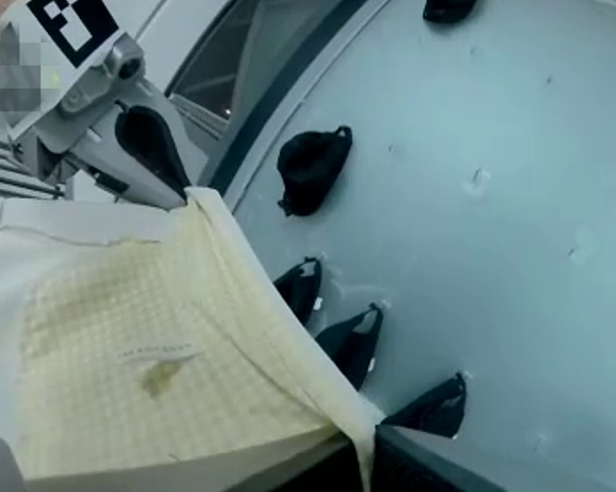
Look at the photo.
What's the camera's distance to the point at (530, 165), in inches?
15.3 inches
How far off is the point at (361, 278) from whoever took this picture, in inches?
22.0 inches
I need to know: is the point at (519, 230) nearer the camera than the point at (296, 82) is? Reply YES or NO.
YES
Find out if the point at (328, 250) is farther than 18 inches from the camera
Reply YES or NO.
YES
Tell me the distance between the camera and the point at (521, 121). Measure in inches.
16.2 inches
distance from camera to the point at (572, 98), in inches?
13.8 inches
